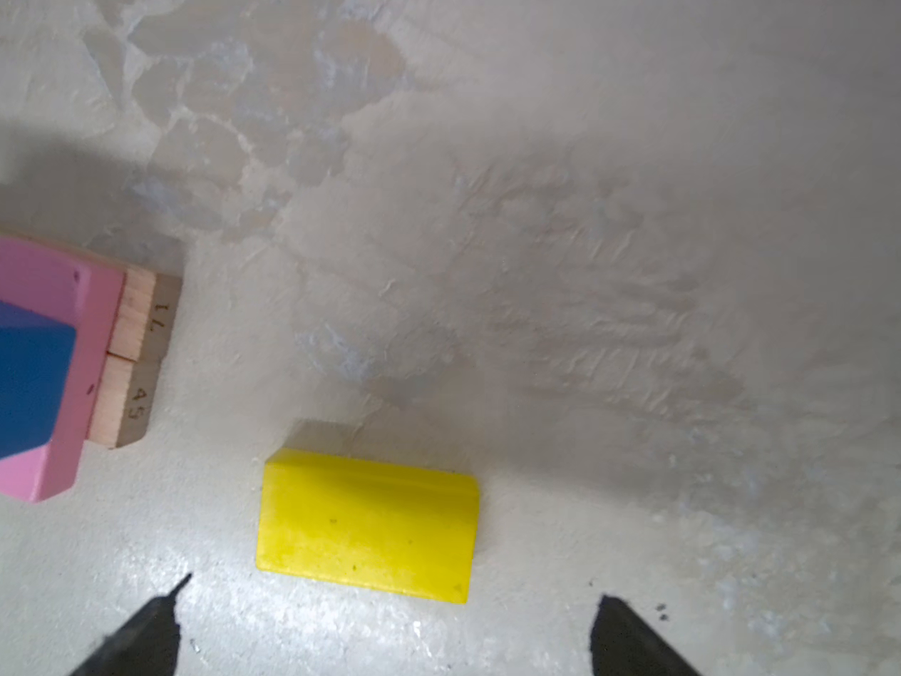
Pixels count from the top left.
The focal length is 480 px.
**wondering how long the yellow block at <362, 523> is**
Physically, the yellow block at <362, 523> is about 5.9 cm in length.

